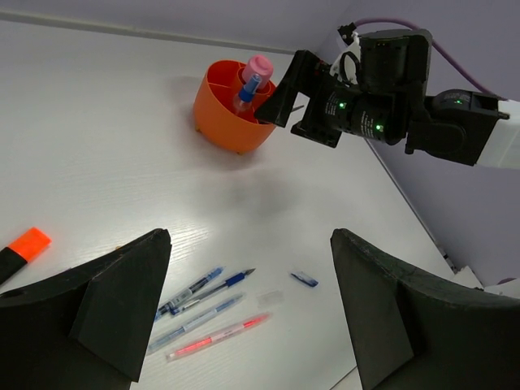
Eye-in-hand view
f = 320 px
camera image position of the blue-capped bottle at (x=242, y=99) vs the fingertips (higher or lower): Higher.
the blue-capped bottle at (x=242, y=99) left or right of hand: Left.
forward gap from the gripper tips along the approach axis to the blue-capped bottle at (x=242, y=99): 34cm.
